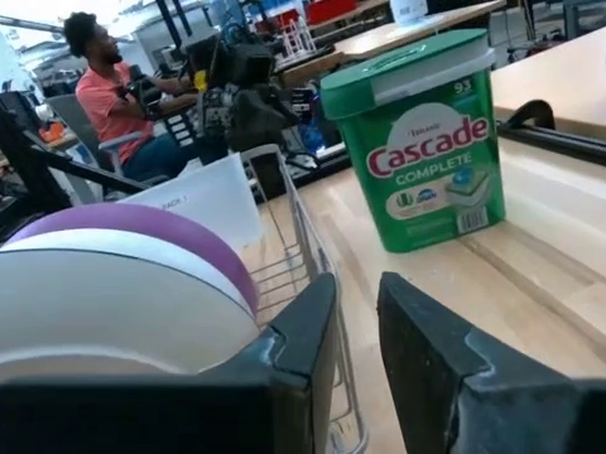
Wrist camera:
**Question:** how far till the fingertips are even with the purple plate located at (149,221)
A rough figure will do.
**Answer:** 16 cm.

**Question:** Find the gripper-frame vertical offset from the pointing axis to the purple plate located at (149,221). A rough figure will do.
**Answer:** 4 cm down.

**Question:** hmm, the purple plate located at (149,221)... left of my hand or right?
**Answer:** Left.

